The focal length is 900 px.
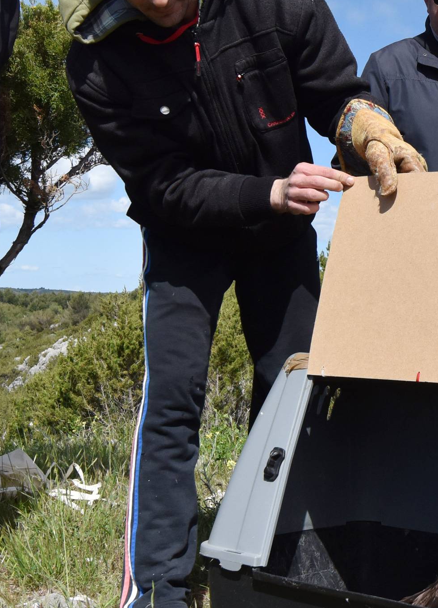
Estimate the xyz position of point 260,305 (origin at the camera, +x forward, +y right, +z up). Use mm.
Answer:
(2581, 117, -5)

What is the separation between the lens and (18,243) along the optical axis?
8.18m

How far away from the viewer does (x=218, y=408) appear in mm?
7281

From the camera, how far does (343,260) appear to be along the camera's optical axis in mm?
2142

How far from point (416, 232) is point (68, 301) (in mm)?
37252

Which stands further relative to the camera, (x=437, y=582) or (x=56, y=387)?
(x=56, y=387)

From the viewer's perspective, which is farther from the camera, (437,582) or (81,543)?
(81,543)

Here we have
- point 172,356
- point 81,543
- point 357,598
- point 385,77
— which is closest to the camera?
point 357,598

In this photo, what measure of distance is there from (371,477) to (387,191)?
0.83 m

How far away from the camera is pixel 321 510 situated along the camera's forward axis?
7.57ft

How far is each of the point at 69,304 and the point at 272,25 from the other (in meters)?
35.0

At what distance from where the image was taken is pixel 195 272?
2429 millimetres

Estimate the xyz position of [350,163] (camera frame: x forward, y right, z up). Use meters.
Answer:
(2.48, 0.35, 0.38)

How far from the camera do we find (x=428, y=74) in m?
3.46

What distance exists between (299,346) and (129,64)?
0.90 m

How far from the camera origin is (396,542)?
246 cm

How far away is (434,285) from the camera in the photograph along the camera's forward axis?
200 centimetres

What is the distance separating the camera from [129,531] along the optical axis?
2274 millimetres

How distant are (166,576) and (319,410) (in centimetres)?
56

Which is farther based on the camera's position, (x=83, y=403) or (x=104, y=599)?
(x=83, y=403)

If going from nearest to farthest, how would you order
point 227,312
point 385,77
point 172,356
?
point 172,356, point 385,77, point 227,312

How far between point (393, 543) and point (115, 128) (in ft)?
4.45

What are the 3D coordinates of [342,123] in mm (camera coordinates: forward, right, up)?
(2452, 328, 480)
